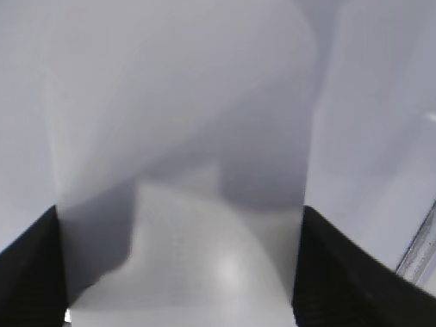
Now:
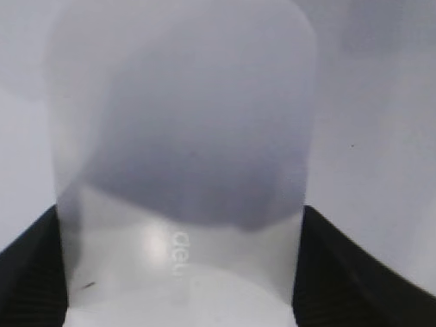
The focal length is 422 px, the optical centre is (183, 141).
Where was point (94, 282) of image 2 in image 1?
moved
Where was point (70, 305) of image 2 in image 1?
moved
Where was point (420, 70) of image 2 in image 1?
out of view
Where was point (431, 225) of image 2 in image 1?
out of view
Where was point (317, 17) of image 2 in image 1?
out of view
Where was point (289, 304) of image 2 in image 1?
on the gripper
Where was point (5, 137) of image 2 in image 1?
out of view
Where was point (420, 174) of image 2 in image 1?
out of view
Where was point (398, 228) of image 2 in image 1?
out of view
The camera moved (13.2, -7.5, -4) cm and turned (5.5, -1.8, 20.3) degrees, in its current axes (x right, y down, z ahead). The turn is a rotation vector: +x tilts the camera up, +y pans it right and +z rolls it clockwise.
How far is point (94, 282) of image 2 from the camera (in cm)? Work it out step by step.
Match in image 1: it moved, so can't triangulate
Estimated depth ≈ 10.9 cm
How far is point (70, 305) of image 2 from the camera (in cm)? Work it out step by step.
Match in image 1: it moved, so can't triangulate
Estimated depth ≈ 11.2 cm
